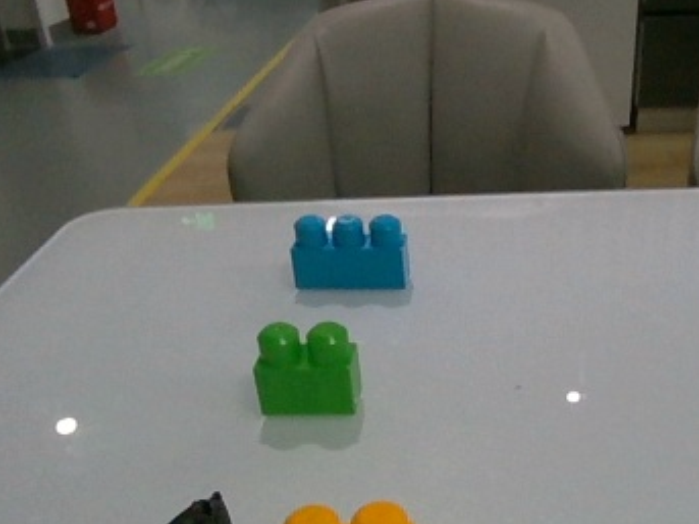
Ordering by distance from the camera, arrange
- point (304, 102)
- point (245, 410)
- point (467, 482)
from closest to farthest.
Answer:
point (467, 482) → point (245, 410) → point (304, 102)

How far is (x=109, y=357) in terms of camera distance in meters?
0.657

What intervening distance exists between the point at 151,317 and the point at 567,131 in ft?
1.682

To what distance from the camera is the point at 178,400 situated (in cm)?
58.9

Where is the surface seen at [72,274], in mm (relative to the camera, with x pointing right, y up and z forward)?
(-255, -13, 801)

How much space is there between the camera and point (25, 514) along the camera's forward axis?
1.650 feet

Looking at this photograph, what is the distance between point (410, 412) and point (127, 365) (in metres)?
0.230

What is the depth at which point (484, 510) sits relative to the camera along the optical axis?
0.452m

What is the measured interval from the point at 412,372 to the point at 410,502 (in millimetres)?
138

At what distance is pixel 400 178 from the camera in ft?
3.298

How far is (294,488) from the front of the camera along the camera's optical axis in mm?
489

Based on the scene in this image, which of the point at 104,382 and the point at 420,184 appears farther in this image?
the point at 420,184

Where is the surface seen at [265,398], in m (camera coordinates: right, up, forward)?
(-0.054, -0.091, 0.549)

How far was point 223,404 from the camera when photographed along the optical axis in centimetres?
57.9

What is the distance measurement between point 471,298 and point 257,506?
0.278 m

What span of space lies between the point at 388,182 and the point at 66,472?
0.573 metres

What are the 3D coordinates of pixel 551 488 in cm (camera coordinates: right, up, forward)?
(11.8, -13.3, 46.1)

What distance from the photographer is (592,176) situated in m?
0.921

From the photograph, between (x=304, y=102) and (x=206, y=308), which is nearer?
(x=206, y=308)

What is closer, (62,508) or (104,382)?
(62,508)

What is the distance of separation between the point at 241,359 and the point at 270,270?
0.499 feet

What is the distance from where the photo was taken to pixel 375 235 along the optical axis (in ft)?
2.238

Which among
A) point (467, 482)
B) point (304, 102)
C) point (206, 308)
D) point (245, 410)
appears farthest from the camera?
point (304, 102)
